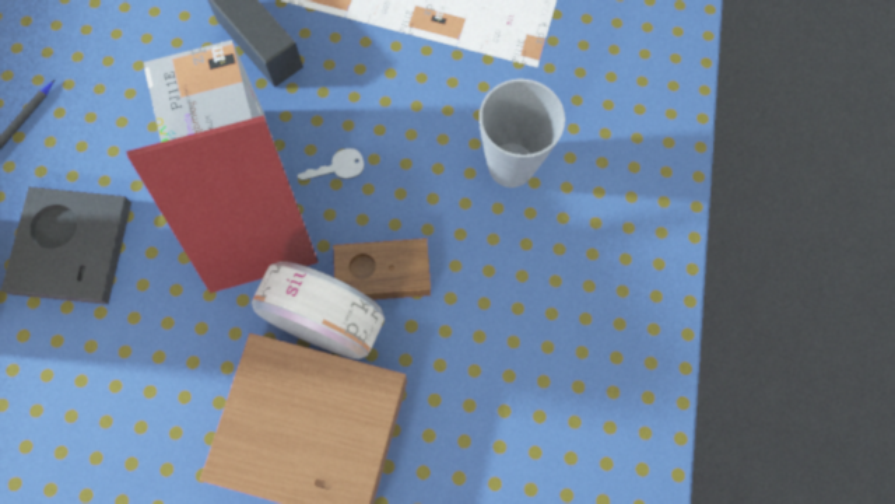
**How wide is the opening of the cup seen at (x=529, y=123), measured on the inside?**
0.05 m.

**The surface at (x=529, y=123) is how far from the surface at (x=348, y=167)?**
0.14 m.

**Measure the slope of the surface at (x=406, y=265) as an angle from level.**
0°.

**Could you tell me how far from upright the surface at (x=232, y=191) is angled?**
19°.

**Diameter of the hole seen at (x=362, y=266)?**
0.02 m.

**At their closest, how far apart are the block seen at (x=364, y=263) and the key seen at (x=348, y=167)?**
0.06 m.

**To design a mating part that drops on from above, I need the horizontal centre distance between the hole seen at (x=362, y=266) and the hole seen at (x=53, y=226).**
0.23 m.

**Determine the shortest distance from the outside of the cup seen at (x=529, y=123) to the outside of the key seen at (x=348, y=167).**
0.09 m.

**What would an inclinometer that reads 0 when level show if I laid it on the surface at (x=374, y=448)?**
0°.

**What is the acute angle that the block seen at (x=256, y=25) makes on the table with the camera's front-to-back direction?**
43°.

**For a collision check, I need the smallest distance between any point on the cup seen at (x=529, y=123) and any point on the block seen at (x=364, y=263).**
0.07 m.

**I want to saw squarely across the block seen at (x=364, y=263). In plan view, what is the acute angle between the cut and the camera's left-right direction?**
83°.

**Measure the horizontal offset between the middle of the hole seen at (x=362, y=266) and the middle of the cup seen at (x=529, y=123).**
0.14 m.

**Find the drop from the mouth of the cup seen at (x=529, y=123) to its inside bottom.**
0.08 m.

